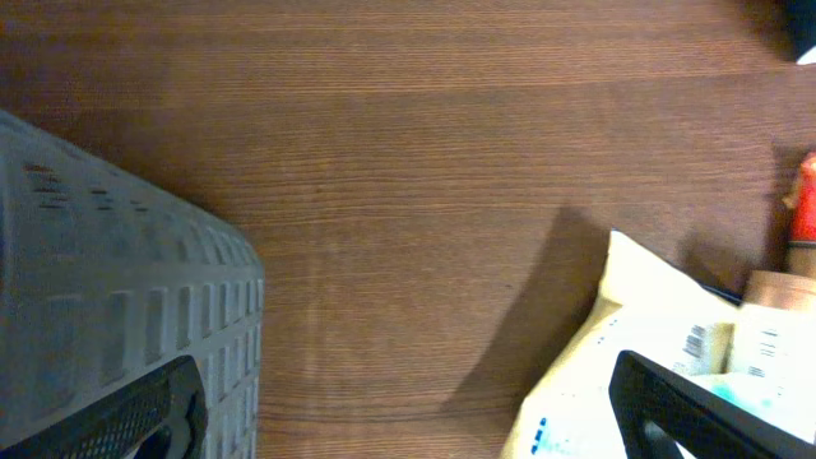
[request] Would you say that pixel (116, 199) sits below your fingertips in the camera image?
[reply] No.
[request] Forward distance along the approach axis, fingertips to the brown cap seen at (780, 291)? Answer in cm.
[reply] ~17.3 centimeters.
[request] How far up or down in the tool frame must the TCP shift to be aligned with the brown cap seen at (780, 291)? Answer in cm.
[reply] 9.5 centimeters down.
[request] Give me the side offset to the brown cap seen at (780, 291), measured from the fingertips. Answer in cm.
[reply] 26.7 centimeters to the right.
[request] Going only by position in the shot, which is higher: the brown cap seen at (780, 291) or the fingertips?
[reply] The brown cap seen at (780, 291).
